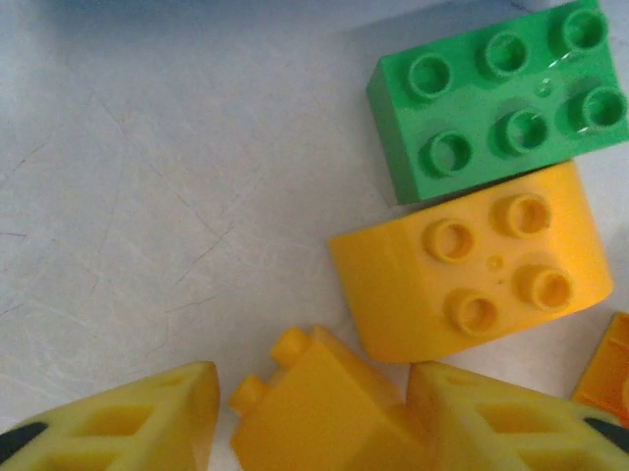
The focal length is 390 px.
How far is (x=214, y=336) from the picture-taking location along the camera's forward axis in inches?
4.01

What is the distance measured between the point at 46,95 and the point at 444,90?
0.324 feet

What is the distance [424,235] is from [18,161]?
0.104 metres

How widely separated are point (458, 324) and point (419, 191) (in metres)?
0.029

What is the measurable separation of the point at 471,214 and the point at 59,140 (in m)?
0.104

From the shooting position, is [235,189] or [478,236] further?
[235,189]

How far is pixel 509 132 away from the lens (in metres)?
0.079

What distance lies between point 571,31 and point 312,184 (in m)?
0.066

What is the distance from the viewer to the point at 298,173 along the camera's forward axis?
0.100 meters

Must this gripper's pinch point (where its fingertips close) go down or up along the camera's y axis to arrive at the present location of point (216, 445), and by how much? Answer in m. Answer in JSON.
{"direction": "down", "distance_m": 0.021}

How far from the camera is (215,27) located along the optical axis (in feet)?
0.325

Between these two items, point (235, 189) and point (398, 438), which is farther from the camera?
point (235, 189)

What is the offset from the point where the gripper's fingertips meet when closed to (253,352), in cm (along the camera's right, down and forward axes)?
(-1.6, -0.5, 0.9)

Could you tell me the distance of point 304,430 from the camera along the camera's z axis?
0.261 feet

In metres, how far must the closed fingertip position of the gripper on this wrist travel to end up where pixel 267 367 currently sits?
0.015

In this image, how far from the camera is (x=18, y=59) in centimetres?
9.9

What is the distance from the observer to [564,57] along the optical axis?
8.1cm

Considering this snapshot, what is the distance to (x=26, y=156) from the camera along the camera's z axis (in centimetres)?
10.0

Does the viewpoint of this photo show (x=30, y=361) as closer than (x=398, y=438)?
No

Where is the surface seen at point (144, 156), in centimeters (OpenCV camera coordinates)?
(-4.3, -2.1, 10.0)

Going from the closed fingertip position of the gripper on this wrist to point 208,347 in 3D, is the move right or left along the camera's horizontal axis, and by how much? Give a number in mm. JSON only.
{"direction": "left", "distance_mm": 27}

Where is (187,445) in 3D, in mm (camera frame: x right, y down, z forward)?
(-23, 39, 72)

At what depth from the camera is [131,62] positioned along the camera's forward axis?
99mm

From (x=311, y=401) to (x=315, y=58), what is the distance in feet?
0.273

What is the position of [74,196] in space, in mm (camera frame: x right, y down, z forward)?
(-62, -11, 100)
